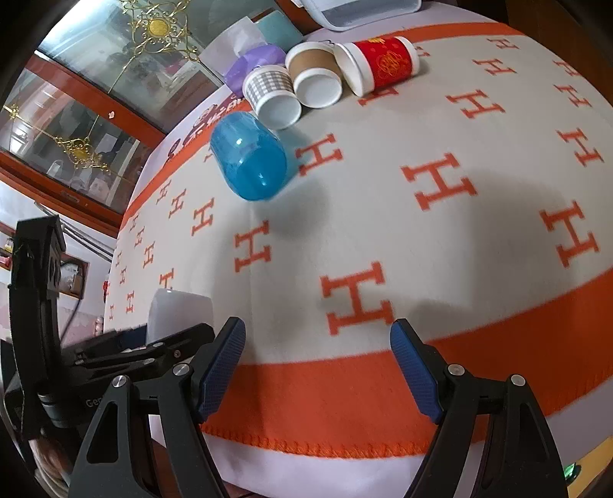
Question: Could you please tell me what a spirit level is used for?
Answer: A spirit level is used to check whether a surface is perfectly horizontal or vertical.

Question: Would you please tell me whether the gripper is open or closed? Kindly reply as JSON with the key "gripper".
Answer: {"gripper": "open"}

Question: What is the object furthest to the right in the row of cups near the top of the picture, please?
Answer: A red and white cup on its side

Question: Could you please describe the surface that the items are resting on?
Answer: They are resting on a table covered with a pale cloth that has an orange border and a repeating H-shaped pattern.

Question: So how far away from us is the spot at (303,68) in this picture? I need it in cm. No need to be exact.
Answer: 20 cm

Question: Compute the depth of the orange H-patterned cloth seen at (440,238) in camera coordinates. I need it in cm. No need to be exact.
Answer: 14 cm

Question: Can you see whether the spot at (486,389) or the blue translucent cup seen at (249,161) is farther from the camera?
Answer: the blue translucent cup seen at (249,161)

